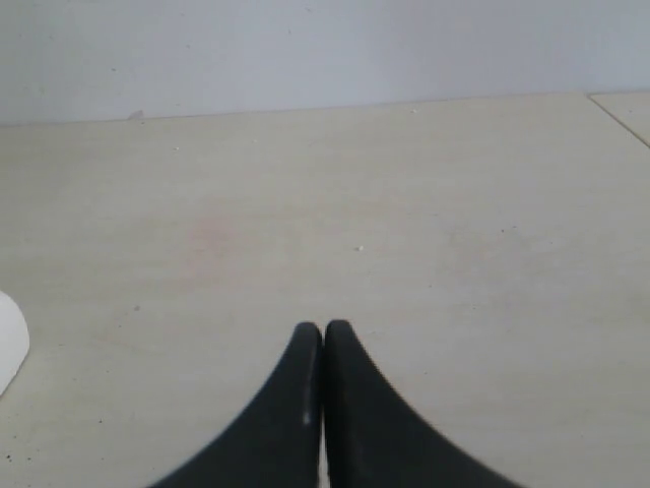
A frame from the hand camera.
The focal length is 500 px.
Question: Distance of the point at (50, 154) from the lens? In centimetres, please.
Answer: 57.8 centimetres

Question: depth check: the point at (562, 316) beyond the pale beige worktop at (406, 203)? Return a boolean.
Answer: False

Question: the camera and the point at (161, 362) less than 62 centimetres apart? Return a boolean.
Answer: True

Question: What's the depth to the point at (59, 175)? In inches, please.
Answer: 21.1 inches

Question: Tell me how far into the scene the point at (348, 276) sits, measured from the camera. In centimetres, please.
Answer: 37.9 centimetres

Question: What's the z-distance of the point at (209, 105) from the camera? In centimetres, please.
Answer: 63.8 centimetres

